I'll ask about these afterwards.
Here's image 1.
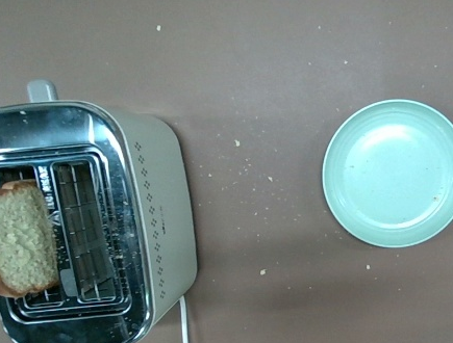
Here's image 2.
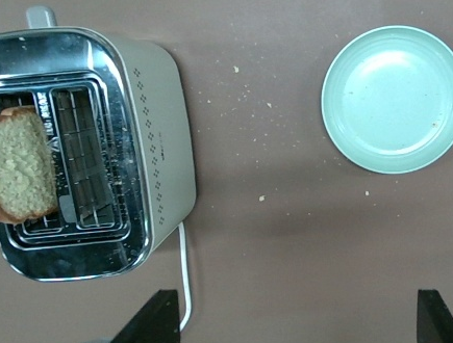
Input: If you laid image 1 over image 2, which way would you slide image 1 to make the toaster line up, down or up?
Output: up
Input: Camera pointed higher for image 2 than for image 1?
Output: no
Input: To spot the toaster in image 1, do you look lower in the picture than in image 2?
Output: yes
